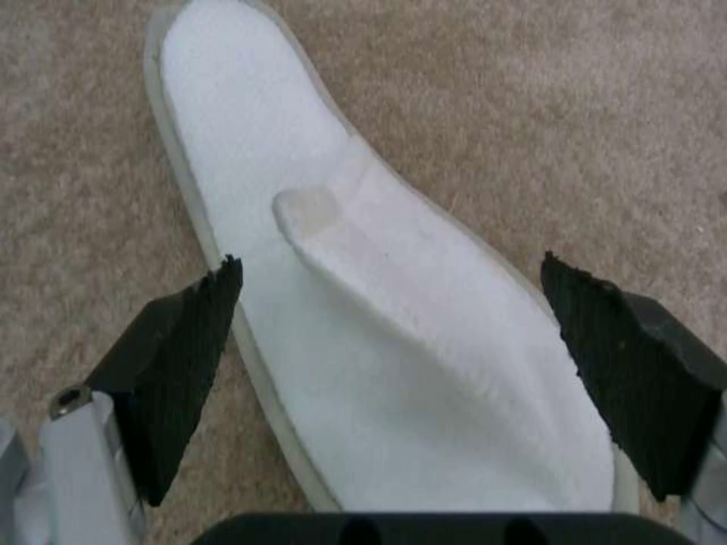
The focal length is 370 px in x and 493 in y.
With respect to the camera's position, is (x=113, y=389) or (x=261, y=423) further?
(x=261, y=423)

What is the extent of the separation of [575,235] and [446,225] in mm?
75

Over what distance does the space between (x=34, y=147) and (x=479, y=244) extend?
229 mm

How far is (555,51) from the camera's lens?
255mm

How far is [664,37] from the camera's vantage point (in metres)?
0.27

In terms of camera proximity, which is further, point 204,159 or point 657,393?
point 204,159

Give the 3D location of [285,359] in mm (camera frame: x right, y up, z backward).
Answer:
(-31, -26, -147)

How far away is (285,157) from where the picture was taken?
0.17 metres

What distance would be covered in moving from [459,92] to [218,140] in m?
0.15

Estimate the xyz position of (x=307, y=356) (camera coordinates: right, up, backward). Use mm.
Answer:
(-22, -25, -145)

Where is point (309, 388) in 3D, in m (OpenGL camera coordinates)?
(-0.021, -0.033, -0.143)

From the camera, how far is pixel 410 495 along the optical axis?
12.9cm

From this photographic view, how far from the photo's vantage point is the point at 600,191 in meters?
0.20

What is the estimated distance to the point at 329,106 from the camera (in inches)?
7.82

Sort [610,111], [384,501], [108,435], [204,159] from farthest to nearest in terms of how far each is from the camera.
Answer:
[610,111], [204,159], [384,501], [108,435]

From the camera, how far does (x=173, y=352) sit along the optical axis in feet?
0.28

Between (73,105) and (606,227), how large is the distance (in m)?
0.29

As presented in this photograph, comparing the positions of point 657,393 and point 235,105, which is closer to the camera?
point 657,393

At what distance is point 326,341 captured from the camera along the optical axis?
0.474ft

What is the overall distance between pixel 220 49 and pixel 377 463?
0.556 ft

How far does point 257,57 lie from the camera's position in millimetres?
193

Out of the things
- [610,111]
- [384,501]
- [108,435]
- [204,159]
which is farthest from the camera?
[610,111]

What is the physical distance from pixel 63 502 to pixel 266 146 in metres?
0.14
